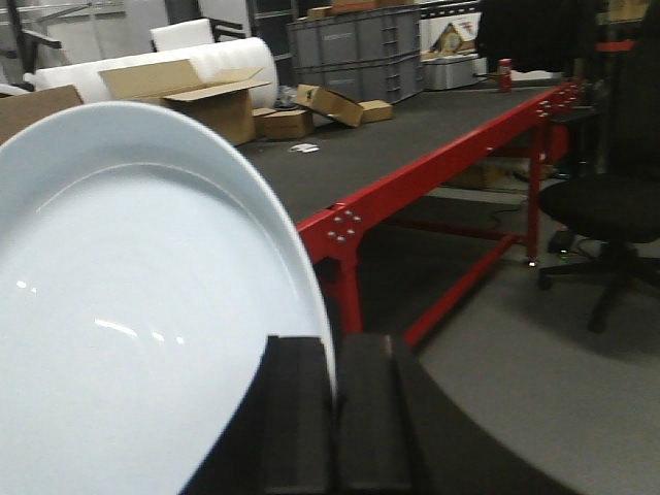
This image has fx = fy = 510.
Input: For this image, determine the depth of pixel column 19, row 245.
Output: approximately 19.2 centimeters
Input: Which is further into the scene, the round white plate at column 125, row 321 or pixel column 411, row 254?
Output: pixel column 411, row 254
Input: From the round white plate at column 125, row 321, how far is pixel column 12, row 455?
Output: approximately 5.6 centimeters
Input: Which is more close to camera, pixel column 21, row 273 or pixel column 285, row 452?
Output: pixel column 285, row 452
Input: If you stretched a string from pixel column 564, row 419 straight to pixel column 113, row 207, how long would it be?
Output: approximately 158.9 centimeters
Input: As seen in the photo, which lies farther from the camera: pixel column 12, row 455 or pixel column 564, row 419?
Output: pixel column 564, row 419
Input: Could you estimate how far pixel column 113, row 207 is from the camera?
Output: approximately 19.0 centimeters
